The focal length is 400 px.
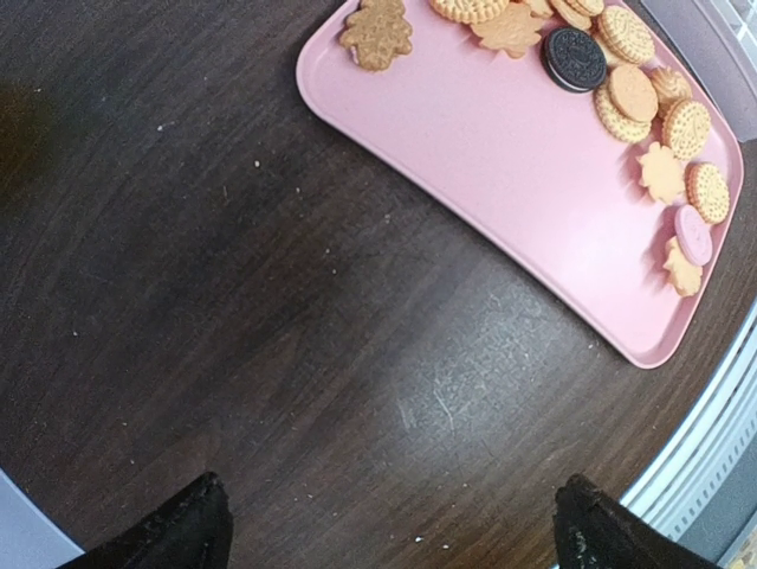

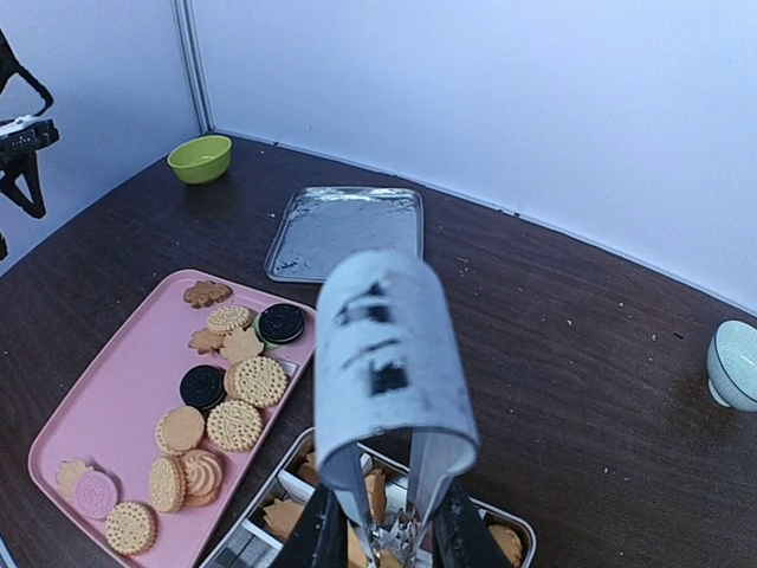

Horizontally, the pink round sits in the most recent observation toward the left.
